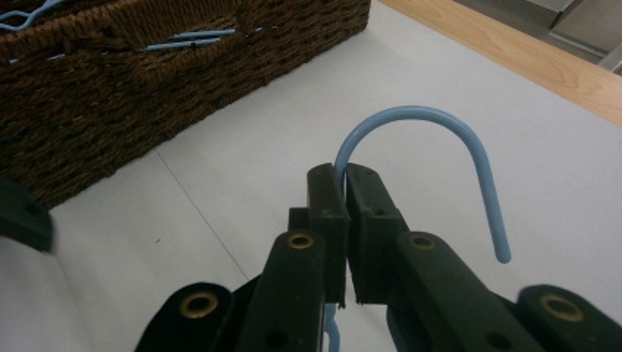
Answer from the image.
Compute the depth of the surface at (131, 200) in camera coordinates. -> About 23.7 centimeters from the camera.
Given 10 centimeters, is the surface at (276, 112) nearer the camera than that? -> No
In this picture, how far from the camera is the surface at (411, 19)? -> Somewhere near 34.7 centimeters.
